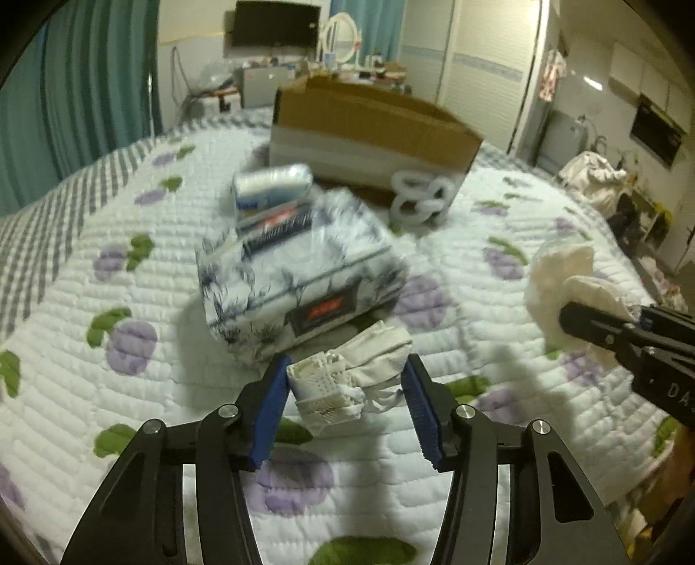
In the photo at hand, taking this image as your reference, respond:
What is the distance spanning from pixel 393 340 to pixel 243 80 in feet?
6.063

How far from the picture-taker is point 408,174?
0.242 metres

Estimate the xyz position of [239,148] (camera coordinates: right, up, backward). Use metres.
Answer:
(-0.146, 0.201, -0.316)

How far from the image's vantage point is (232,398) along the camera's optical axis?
13.8 cm

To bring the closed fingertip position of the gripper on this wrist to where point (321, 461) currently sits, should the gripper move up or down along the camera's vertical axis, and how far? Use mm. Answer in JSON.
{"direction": "down", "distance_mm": 51}

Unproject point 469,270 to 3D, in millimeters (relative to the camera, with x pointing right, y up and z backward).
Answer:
(101, 18, -201)

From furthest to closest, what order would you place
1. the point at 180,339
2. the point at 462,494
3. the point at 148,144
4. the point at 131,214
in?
the point at 148,144 > the point at 131,214 > the point at 180,339 > the point at 462,494

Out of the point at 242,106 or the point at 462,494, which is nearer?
the point at 462,494

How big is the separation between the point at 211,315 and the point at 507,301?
20.6 centimetres

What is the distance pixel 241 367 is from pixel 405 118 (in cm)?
24.5

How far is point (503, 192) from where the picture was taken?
0.355 m

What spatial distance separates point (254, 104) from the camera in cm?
137.2

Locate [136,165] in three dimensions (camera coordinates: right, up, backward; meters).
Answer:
(-0.315, 0.192, -0.280)

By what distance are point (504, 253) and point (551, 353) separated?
108mm

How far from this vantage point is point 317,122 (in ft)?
0.700

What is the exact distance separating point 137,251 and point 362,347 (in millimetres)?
219

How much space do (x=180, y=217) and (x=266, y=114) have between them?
0.374 meters

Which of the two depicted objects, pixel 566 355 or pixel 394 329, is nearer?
pixel 394 329

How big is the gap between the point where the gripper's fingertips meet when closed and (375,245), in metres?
0.064

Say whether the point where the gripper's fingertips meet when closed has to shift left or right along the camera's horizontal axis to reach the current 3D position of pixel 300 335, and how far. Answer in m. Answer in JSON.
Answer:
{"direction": "left", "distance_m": 0.024}

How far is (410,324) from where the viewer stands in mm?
167

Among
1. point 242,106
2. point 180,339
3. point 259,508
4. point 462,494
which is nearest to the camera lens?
point 462,494

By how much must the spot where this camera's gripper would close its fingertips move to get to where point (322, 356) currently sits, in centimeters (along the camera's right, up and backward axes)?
(-0.9, 0.8, 2.0)

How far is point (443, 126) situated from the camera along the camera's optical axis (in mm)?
211

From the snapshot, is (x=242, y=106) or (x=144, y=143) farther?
(x=242, y=106)

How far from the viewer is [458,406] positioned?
0.076 metres

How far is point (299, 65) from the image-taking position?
1.572 m
